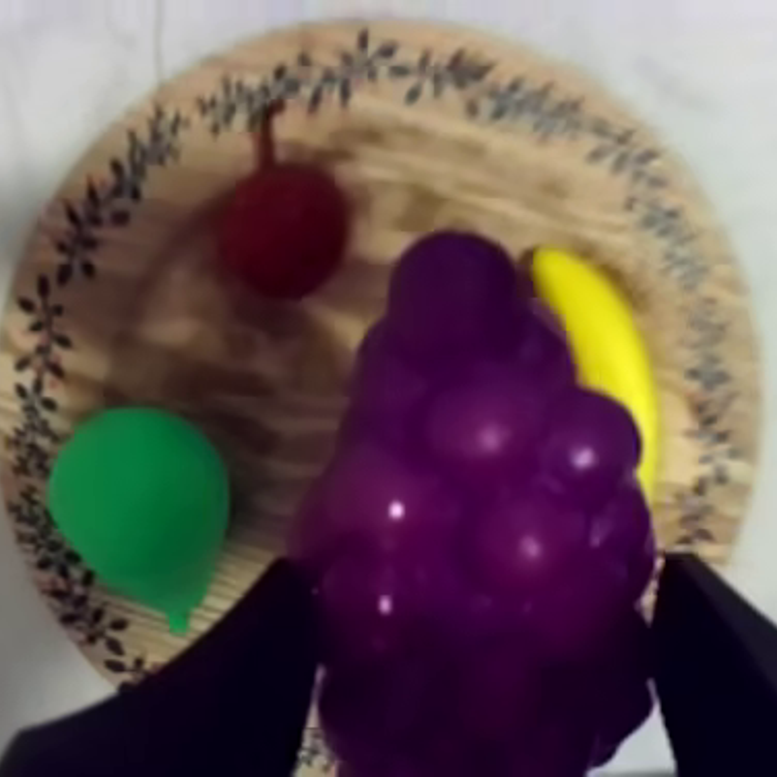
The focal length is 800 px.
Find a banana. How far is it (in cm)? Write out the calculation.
Location: (575, 290)
Opposite edges: (557, 249), (658, 448)
Size in pixels = √((658 − 557)² + (448 − 249)²) = 223 px
Real size ≈ 8.6 cm
Distance from the camera = focal length × real size / size in pixels = 800 × 8.6 / 223 = 30.9 cm
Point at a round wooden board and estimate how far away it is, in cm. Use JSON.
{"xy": [463, 135], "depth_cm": 30.6}
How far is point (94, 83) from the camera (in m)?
0.29
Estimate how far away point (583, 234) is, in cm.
31.9
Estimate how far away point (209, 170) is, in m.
0.29
